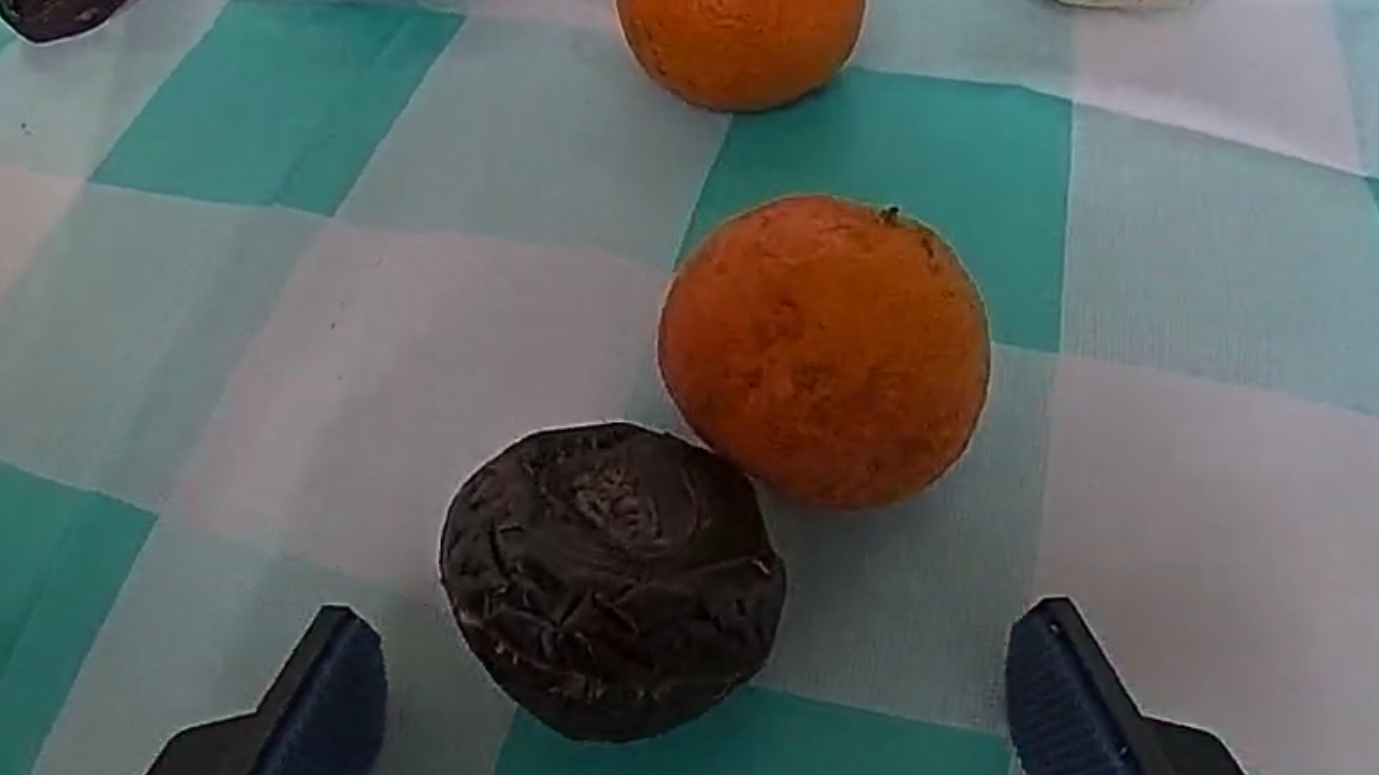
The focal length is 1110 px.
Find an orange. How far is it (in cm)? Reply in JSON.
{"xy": [821, 337], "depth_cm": 11.4}
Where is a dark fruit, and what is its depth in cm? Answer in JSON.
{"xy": [611, 571], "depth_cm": 10.7}
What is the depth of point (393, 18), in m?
0.204
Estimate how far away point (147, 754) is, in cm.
11.7
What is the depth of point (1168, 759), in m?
0.084
